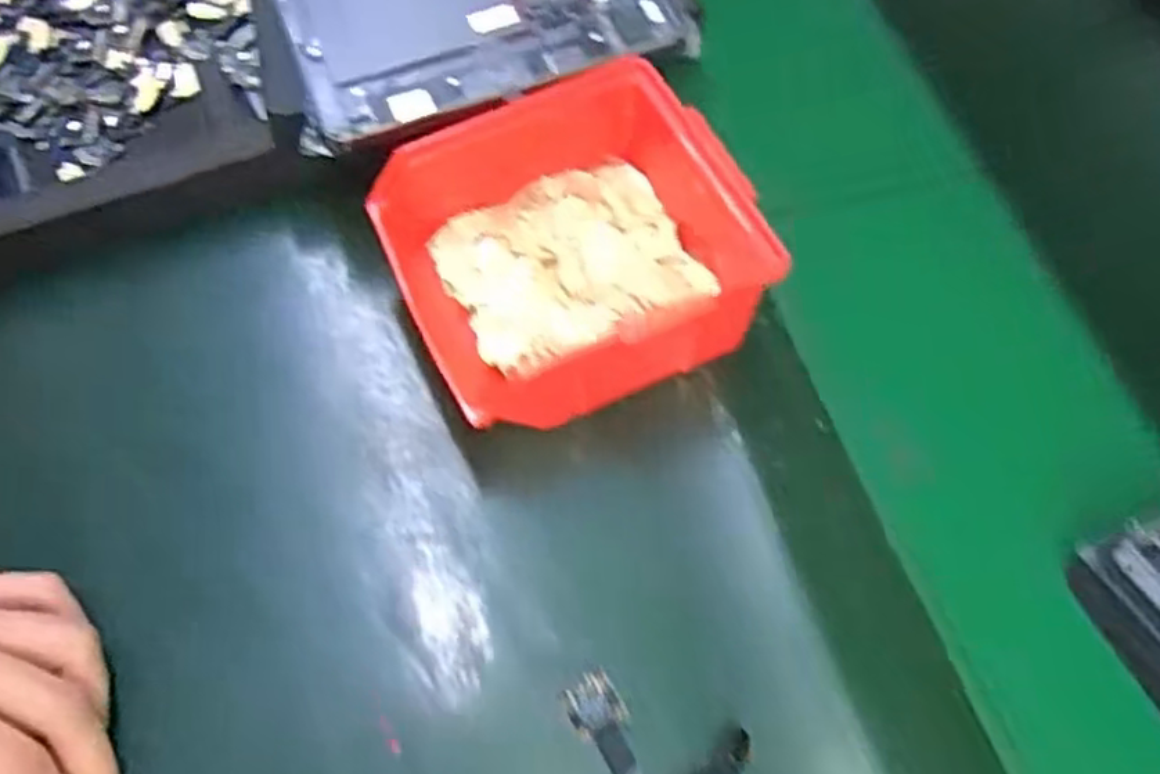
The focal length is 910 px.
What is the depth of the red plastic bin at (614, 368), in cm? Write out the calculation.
Edges: (411, 318), (747, 175)
Real size ≈ 15.5 cm
Size in the image = sqrt((747 - 411)^2 + (318 - 175)^2) = 365 px
Depth = focal length * real size / size in the image = 910 * 15.5 / 365 = 38.6 cm
